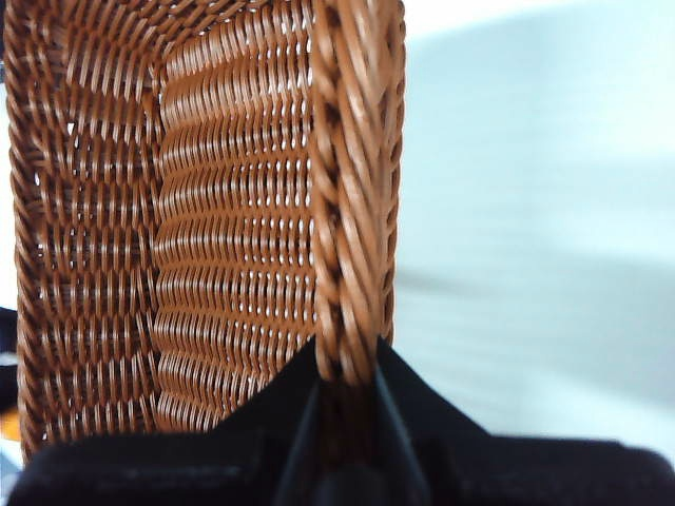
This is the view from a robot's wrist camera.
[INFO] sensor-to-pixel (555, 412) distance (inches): 9.8
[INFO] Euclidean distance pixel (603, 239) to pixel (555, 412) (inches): 3.7
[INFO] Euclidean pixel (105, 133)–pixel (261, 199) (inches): 3.9
